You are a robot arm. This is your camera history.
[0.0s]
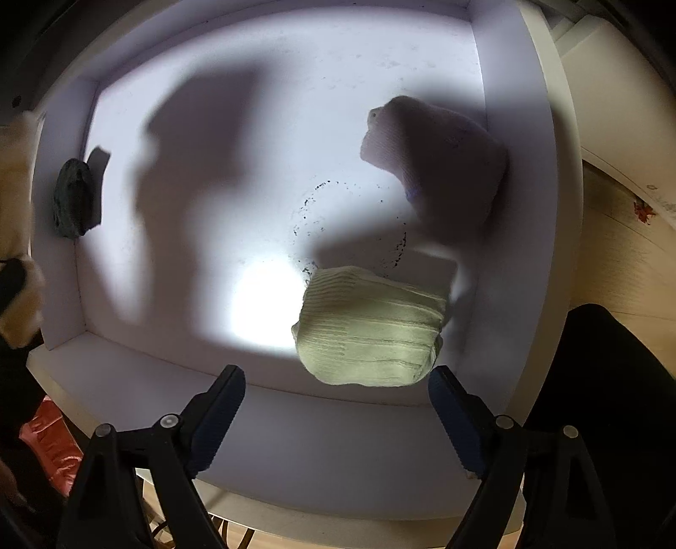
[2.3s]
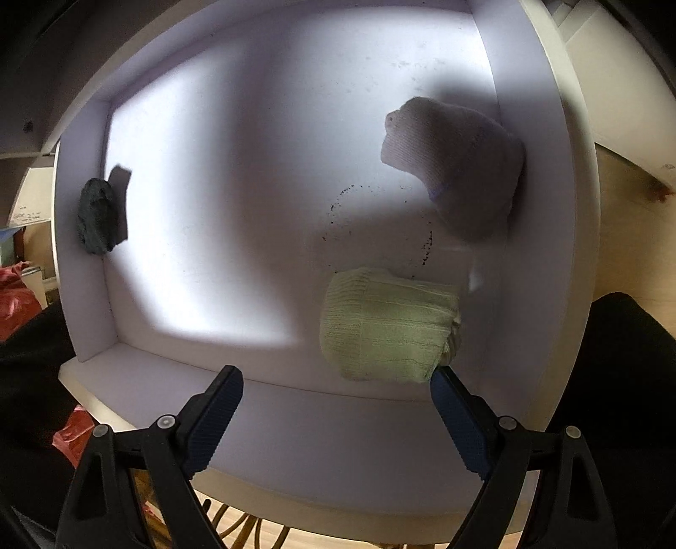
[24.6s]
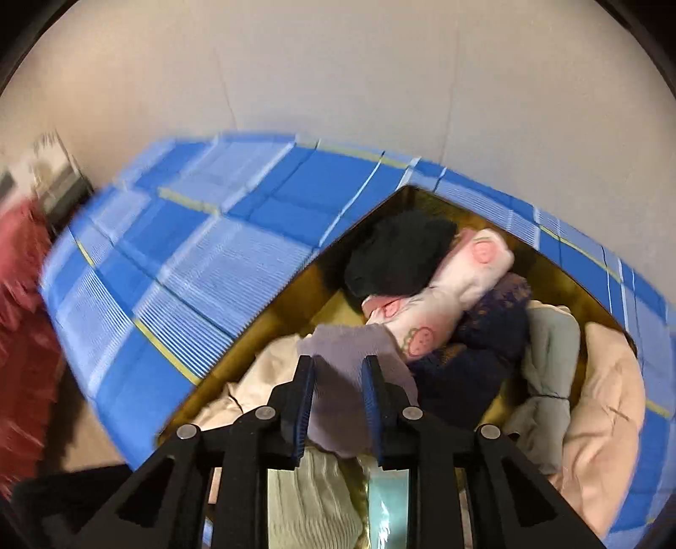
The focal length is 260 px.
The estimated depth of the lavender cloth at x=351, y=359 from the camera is 12.8 cm.
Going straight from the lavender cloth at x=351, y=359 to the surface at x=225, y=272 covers 17.1 cm.
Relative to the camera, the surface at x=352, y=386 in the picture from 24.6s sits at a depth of 12.4 cm.
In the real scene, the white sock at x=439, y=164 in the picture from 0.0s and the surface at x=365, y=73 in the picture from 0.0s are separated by 10.2 cm, point to point.
